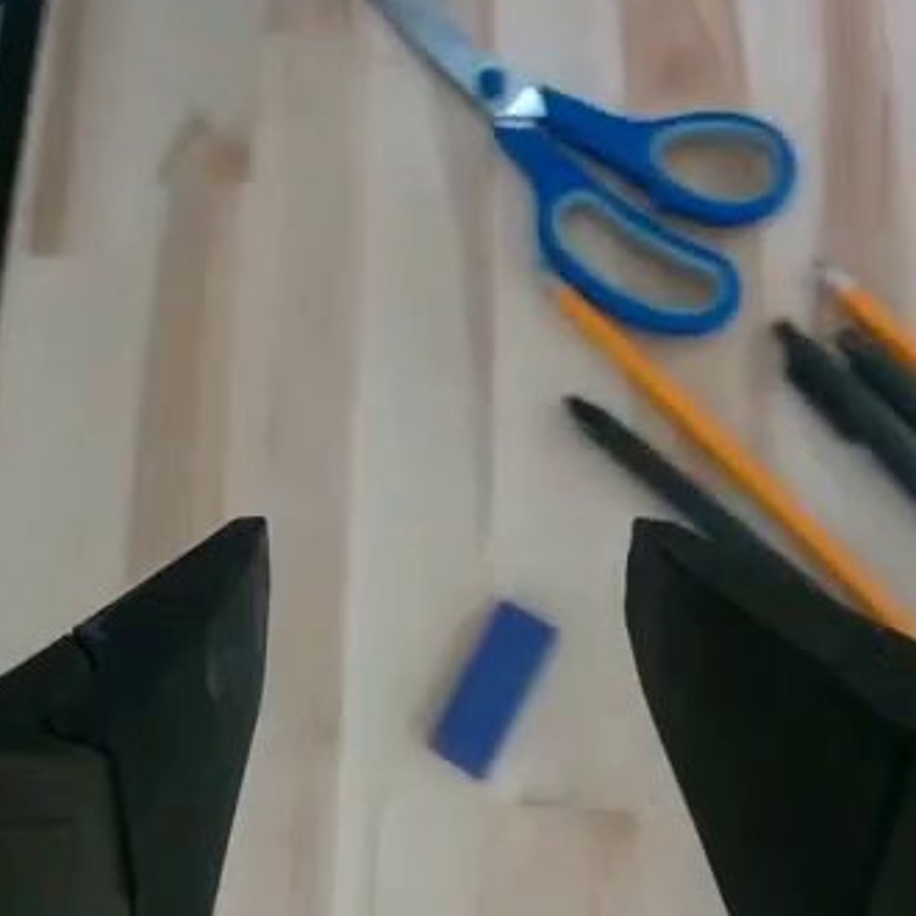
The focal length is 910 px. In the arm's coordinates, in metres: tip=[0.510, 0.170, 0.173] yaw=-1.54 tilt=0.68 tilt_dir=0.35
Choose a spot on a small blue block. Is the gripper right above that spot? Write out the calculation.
Small blue block: pixel (492, 687)
Where the gripper would land: (556, 632)
Gap right in the image ≈ -0.019 m
Gap up in the image ≈ -0.015 m
Image right, in the arm's axes = (cos(yaw), sin(yaw)) = (cos(-1.54), sin(-1.54)) = (0.031, -1.000)
Image up, in the arm's axes = (-sin(yaw), cos(yaw)) = (1.000, 0.031)
Move = gap right · image right + gap up · image up = -0.019 · (0.031, -1.000) + (-0.015) · (1.000, 0.031) = (-0.016, 0.019) m
Goal = tip + move = (0.510, 0.170) + (-0.016, 0.019) = (0.494, 0.189) m
Distance to move = √((-0.016)² + 0.019²) = 0.025 m
Lined up (within 0.02 m)? 0.025 ≥ 0.02, so no
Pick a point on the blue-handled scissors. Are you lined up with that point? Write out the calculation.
Blue-handled scissors: pixel (589, 129)
Where the gripper would land: (556, 632)
Gap right in the image ≈ 0.019 m
Gap up in the image ≈ 0.162 m
Image right, in the arm's axes = (cos(yaw), sin(yaw)) = (cos(-1.54), sin(-1.54)) = (0.031, -1.000)
Image up, in the arm's axes = (-sin(yaw), cos(yaw)) = (1.000, 0.031)
Move = gap right · image right + gap up · image up = 0.019 · (0.031, -1.000) + 0.162 · (1.000, 0.031) = (0.163, -0.014) m
Goal = tip + move = (0.510, 0.170) + (0.163, -0.014) = (0.673, 0.156) m
Distance to move = √(0.163² + (-0.014)²) = 0.164 m
Lined up (within 0.02 m)? 0.164 ≥ 0.02, so no
